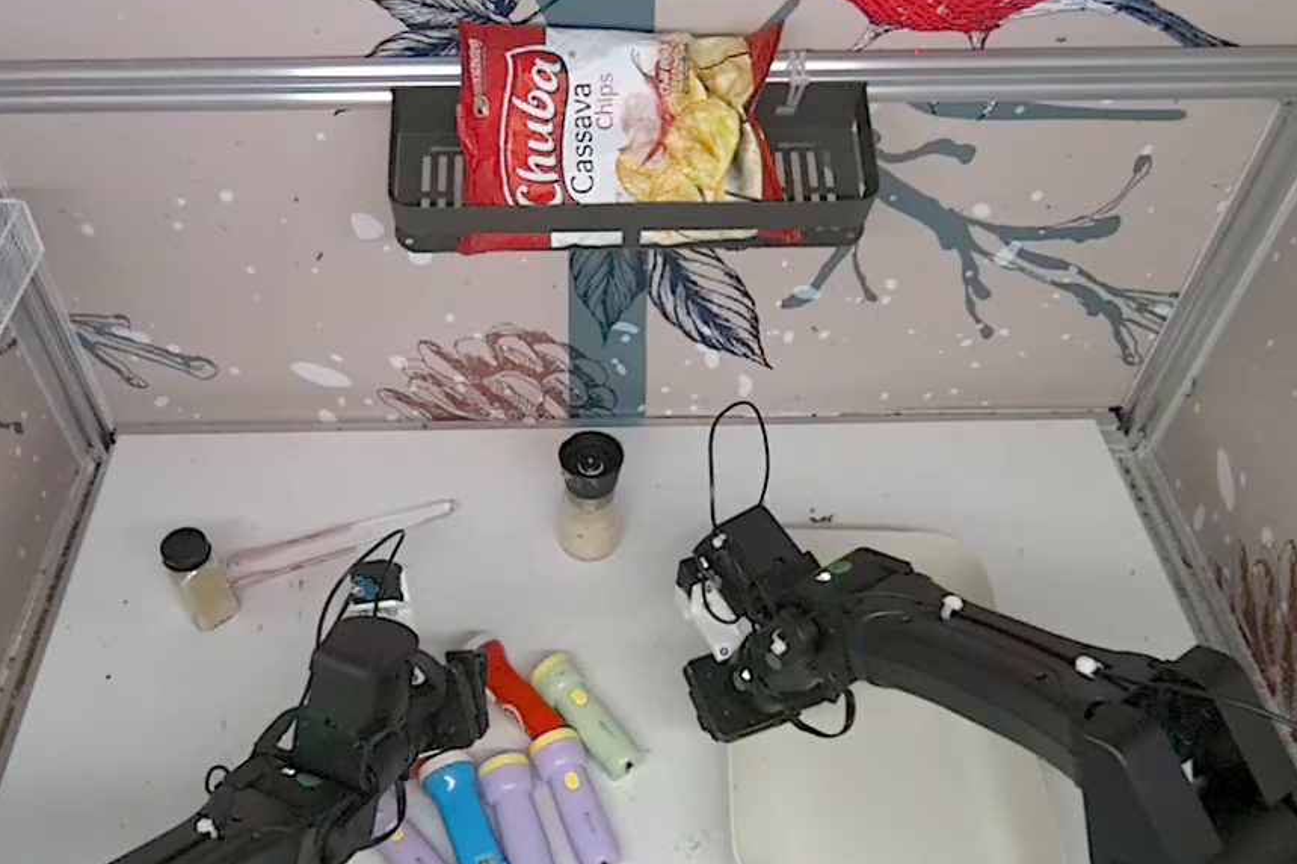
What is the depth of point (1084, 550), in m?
1.12
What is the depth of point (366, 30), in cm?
93.5
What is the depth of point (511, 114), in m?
0.88
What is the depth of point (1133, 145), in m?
1.03
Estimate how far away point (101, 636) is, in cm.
106.7
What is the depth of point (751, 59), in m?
0.88
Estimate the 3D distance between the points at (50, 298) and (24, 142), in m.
0.17
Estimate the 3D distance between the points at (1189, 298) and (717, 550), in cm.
70.2
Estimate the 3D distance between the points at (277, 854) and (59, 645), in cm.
57.7
